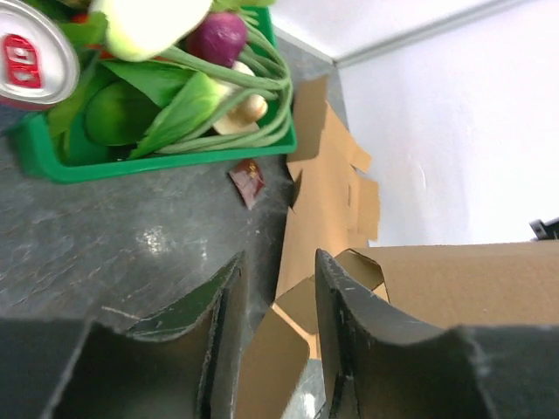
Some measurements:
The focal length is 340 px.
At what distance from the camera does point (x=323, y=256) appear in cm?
13.1 cm
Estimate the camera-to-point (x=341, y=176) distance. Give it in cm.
84.1 cm
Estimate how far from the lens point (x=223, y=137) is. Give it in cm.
40.4 cm
